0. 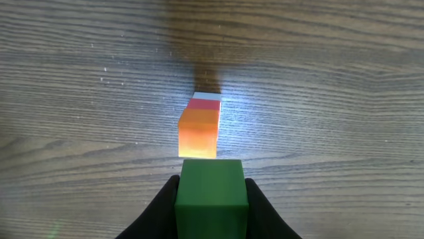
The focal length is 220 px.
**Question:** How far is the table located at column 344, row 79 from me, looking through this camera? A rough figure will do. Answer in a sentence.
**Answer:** That's 0.20 m.

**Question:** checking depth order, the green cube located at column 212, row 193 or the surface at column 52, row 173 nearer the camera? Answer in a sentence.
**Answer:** The green cube located at column 212, row 193 is the nearer one.

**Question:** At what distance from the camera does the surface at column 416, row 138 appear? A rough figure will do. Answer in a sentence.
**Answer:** That's 0.22 m.

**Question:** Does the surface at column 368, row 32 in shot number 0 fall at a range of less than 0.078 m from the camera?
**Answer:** nope

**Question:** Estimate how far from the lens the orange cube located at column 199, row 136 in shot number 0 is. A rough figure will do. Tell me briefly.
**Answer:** About 0.14 m.

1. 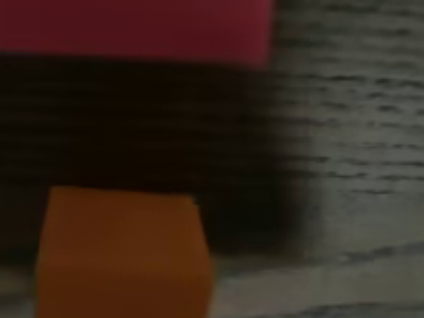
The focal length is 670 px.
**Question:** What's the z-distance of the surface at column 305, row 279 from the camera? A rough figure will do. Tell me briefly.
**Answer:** 0.13 m from the camera.

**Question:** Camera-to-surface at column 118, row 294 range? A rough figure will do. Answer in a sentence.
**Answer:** It's about 0.09 m away.

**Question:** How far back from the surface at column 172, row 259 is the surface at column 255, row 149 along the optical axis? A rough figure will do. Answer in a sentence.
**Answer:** It's 0.02 m deeper.

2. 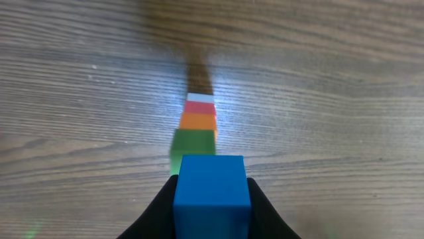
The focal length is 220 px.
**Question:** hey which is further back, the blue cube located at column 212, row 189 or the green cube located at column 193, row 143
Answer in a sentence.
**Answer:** I'd go with the green cube.

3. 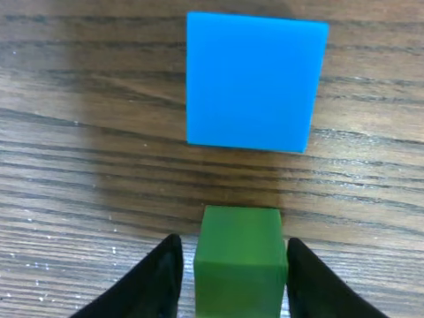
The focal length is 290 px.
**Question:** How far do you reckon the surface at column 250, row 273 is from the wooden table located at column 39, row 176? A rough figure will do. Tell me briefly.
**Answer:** About 0.08 m apart.

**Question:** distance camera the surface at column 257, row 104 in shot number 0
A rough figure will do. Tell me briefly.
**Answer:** Somewhere near 0.21 m.

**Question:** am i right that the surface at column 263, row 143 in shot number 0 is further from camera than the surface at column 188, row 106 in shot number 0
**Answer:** yep

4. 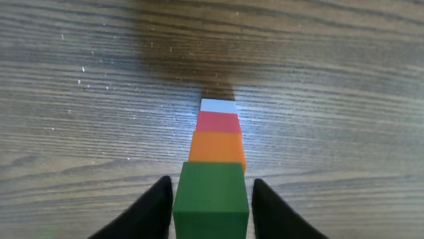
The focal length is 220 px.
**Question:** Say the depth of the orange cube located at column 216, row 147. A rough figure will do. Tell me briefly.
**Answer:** Roughly 0.11 m from the viewpoint.

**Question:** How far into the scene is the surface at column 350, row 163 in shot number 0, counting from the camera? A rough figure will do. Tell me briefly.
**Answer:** Looks like 0.23 m.

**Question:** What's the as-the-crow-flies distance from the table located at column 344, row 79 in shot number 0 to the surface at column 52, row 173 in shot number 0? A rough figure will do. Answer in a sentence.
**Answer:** That's roughly 0.33 m.

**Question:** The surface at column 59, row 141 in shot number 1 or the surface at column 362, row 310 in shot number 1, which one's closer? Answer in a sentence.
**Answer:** It's the surface at column 59, row 141 in shot number 1.

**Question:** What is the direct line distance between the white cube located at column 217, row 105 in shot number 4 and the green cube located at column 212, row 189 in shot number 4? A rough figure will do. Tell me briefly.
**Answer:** Just about 0.08 m.

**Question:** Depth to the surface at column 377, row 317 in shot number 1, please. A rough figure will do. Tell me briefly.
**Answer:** About 0.13 m from the camera.

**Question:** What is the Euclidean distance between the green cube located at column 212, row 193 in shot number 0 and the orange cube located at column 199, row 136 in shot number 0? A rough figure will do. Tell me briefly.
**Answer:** Roughly 0.07 m in a straight line.

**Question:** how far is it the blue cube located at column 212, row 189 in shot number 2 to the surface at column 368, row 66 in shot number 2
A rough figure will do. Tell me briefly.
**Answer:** approx 0.22 m

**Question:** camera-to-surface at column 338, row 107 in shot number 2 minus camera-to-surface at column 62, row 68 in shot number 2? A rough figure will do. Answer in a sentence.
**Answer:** Depth difference is 0.03 m.

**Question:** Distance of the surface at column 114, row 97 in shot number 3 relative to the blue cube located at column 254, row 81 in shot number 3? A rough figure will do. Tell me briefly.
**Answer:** Around 0.05 m.

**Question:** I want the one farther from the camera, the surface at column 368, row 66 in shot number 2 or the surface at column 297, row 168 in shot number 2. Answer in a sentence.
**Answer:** I think the surface at column 297, row 168 in shot number 2.

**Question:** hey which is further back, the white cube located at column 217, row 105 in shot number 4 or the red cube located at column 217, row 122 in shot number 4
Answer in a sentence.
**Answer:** The farther one is the white cube.

